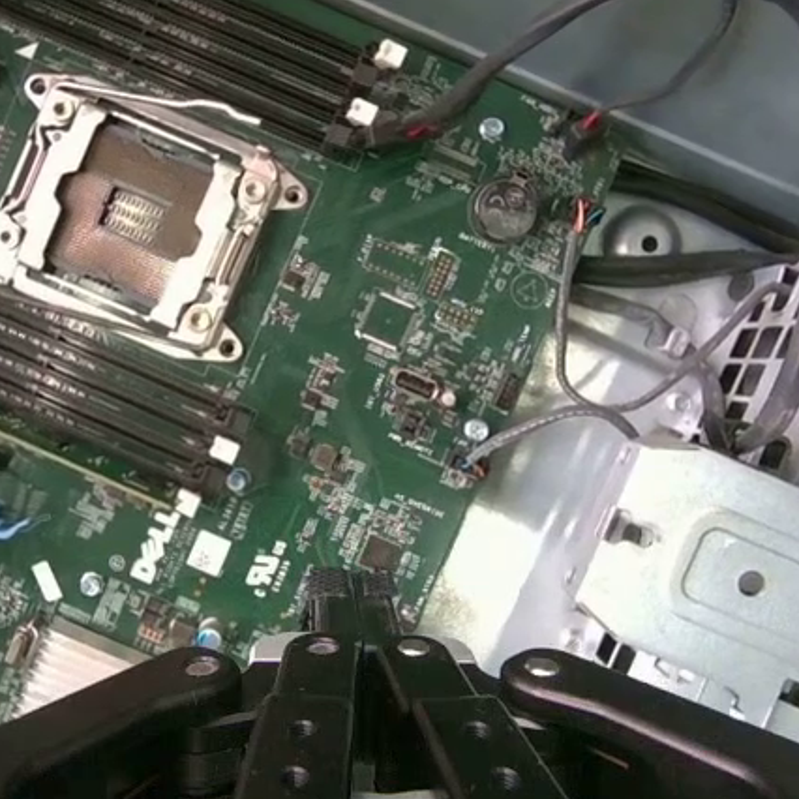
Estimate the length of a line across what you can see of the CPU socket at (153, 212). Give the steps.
True size: about 8.3 cm
Endpoints: (21, 157), (251, 254)
Apparent size = sqrt((251 - 21)^2 + (254 - 157)^2) = 250 px
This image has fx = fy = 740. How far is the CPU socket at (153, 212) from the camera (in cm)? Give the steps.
Depth = focal length * true size / apparent size = 740 * 8.3 / 250 = 24.6 cm
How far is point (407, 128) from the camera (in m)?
0.219
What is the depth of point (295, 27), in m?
0.244
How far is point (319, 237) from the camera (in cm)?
24.9
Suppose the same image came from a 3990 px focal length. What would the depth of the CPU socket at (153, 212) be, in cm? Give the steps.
Depth = focal length * true size / apparent size = 3990 * 8.3 / 250 = 132.5 cm
